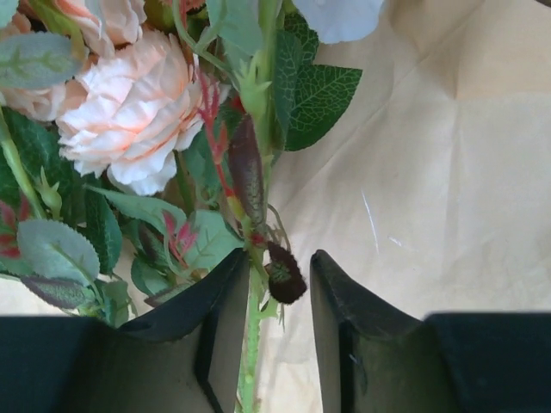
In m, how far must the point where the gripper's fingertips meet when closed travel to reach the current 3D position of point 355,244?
0.063

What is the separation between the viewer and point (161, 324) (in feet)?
0.240

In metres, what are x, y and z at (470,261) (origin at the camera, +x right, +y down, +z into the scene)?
(0.095, 0.027, 0.179)

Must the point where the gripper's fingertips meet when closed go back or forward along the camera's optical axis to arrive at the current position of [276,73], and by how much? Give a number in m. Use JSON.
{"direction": "back", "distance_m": 0.020}

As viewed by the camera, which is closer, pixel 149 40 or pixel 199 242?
pixel 149 40

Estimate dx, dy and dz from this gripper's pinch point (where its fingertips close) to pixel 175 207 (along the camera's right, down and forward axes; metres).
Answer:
(-0.044, -0.019, 0.013)

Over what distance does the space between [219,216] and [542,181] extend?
0.138 meters

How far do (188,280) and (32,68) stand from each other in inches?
4.39

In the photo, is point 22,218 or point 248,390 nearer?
point 22,218

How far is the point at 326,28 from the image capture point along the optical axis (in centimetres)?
12.2

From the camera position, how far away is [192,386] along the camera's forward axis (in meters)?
0.058

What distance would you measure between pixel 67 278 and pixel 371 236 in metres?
0.144

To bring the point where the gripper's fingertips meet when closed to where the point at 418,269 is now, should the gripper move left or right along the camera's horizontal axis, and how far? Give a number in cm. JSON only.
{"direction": "right", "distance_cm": 7.5}

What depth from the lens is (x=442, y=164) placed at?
0.179 m

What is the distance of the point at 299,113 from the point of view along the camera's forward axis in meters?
0.156

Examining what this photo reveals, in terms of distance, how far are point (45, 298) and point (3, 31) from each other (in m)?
0.106

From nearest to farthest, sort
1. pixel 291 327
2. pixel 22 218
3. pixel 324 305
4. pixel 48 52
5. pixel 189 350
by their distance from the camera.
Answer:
1. pixel 189 350
2. pixel 324 305
3. pixel 48 52
4. pixel 22 218
5. pixel 291 327

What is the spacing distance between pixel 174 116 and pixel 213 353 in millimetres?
94

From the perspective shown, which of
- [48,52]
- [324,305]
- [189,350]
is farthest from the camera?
[48,52]

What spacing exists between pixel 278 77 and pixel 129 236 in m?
0.118

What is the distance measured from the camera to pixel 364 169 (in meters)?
0.185

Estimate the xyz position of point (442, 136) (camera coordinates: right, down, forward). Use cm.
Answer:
(8.0, -3.3, 17.5)

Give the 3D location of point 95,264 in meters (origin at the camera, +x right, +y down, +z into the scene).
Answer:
(-0.077, 0.025, 0.160)

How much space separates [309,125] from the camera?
0.159 m

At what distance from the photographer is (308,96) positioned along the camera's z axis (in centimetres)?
15.4

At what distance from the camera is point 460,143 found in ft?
0.568

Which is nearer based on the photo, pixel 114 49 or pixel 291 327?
pixel 114 49
